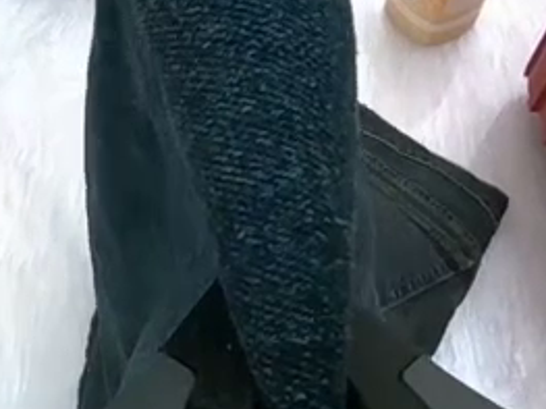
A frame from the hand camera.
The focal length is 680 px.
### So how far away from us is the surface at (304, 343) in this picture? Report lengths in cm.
approximately 8 centimeters

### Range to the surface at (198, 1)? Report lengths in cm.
approximately 8 centimeters

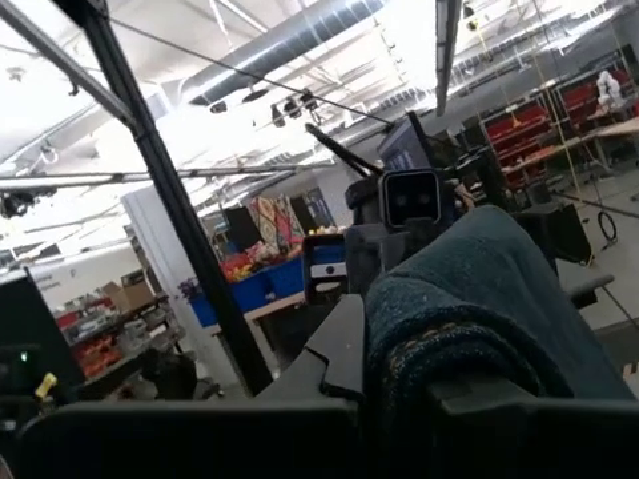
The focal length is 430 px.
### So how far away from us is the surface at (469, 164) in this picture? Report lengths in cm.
approximately 147 centimeters

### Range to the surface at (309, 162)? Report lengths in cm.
approximately 470 centimeters

